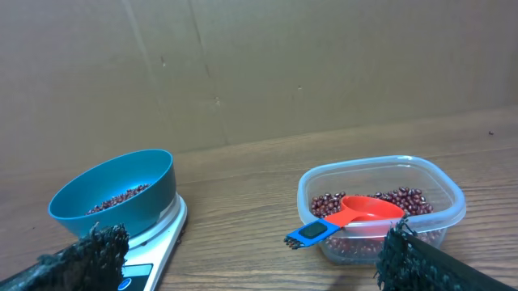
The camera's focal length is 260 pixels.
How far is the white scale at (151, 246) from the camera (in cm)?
35.8
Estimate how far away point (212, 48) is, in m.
0.57
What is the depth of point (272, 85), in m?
0.59
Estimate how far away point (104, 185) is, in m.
0.43
